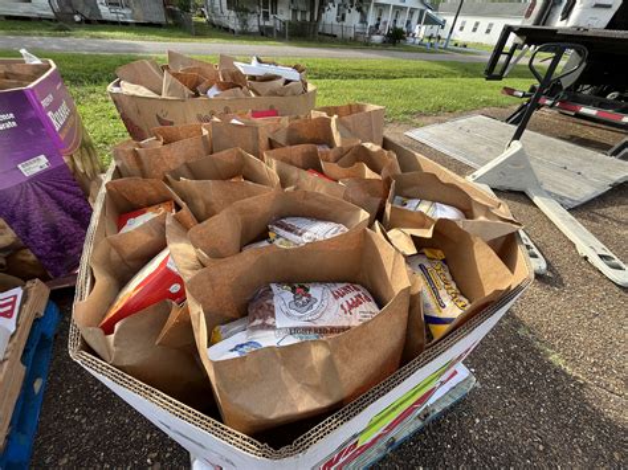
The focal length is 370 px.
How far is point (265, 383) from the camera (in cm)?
55.9
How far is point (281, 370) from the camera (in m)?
0.564
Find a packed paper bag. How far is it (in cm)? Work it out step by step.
Position in the image: (304, 360)
Edges: (211, 381), (407, 276)
Apparent span = √((407 − 211)² + (381 − 276)²) = 222 px
Actual span ≈ 36.7 cm
Depth = focal length × actual span / apparent span = 370 × 36.7 / 222 = 61.2 cm
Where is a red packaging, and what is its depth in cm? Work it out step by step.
Position in the image: (146, 290)
Edges: (100, 326), (175, 268)
Apparent span = √((175 − 100)² + (326 − 268)²) = 95 px
Actual span ≈ 20.0 cm
Depth = focal length × actual span / apparent span = 370 × 20.0 / 95 = 77.9 cm
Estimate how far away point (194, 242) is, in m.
0.756
